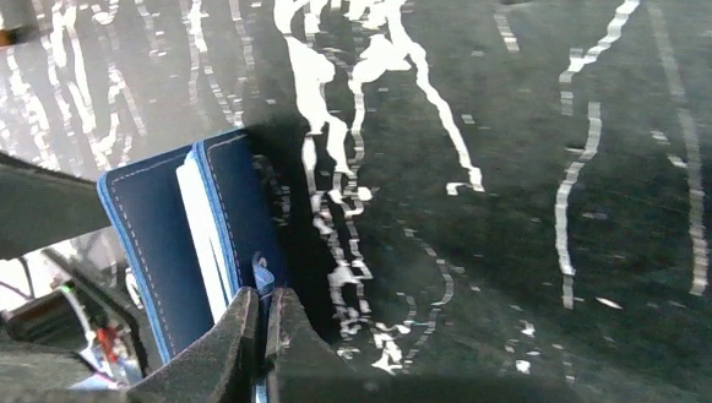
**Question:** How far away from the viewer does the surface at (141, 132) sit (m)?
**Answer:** The surface at (141, 132) has a depth from the camera of 0.278 m.

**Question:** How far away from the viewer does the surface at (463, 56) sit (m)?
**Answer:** The surface at (463, 56) has a depth from the camera of 0.143 m.

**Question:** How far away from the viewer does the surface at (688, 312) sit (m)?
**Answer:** The surface at (688, 312) has a depth from the camera of 0.128 m.

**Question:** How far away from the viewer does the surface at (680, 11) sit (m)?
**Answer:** The surface at (680, 11) has a depth from the camera of 0.111 m.

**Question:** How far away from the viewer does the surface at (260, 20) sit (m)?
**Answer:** The surface at (260, 20) has a depth from the camera of 0.187 m.

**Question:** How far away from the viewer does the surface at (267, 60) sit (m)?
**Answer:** The surface at (267, 60) has a depth from the camera of 0.192 m.

